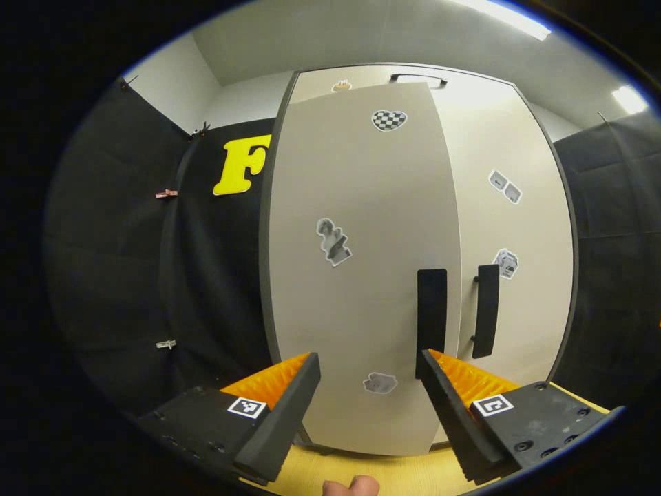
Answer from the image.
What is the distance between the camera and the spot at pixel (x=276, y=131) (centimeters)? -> 31.9 centimeters
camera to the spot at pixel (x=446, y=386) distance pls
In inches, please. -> 3.2 inches
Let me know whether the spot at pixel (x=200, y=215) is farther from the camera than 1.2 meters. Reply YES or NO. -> NO
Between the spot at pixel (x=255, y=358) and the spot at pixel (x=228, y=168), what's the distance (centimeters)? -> 91.3 centimeters
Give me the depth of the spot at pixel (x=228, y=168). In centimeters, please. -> 84.4 centimeters
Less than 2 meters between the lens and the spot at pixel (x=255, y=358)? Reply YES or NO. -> YES
